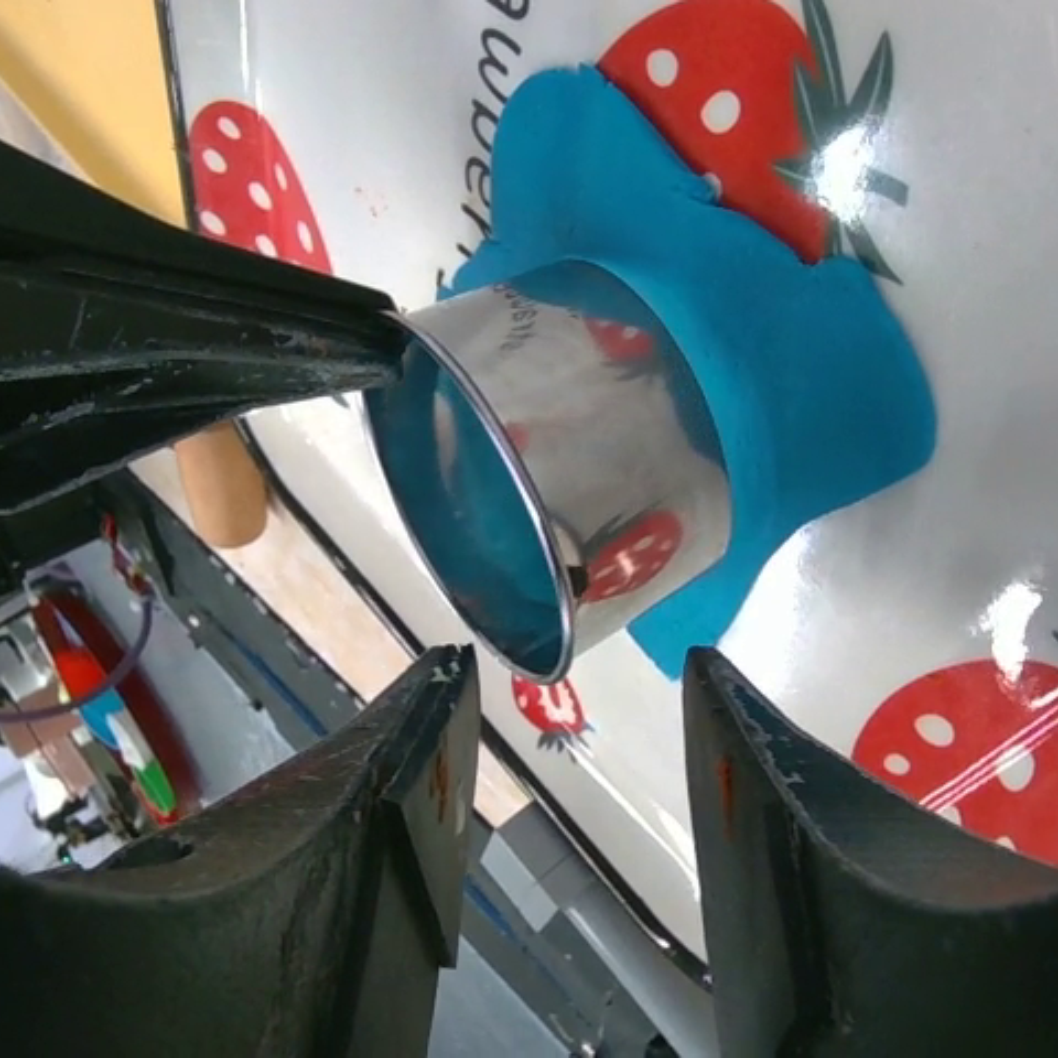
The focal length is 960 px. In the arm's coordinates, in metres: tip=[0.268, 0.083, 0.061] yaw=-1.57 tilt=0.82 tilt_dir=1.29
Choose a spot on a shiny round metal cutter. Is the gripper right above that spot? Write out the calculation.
Shiny round metal cutter: pixel (613, 441)
Where the gripper would land: (640, 621)
Error right in the picture ≈ -0.010 m
Error up in the picture ≈ 0.029 m
Picture right, in the arm's axes = (cos(yaw), sin(yaw)) = (cos(-1.57), sin(-1.57)) = (0.001, -1.000)
Picture up, in the arm's axes = (-sin(yaw), cos(yaw)) = (1.000, 0.001)
Move = error right * picture right + error up * picture up = -0.010 * (0.001, -1.000) + 0.029 * (1.000, 0.001) = (0.029, 0.010) m
Goal = tip + move = (0.268, 0.083) + (0.029, 0.010) = (0.297, 0.093) m
Length of the move = sqrt(0.029^2 + 0.010^2) = 0.031 m
Lined up (within 0.02 m)? 0.031 >= 0.02, so no
